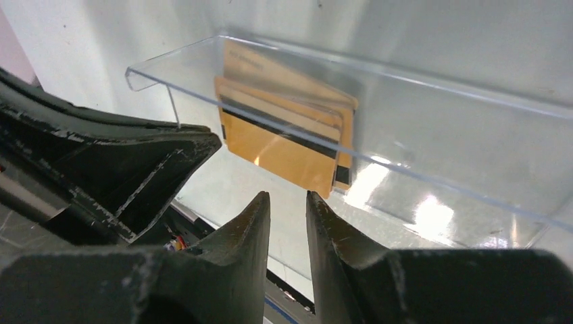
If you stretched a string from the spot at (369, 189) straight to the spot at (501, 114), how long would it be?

0.080 m.

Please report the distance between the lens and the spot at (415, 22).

0.115 m.

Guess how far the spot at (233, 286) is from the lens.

0.051 m.

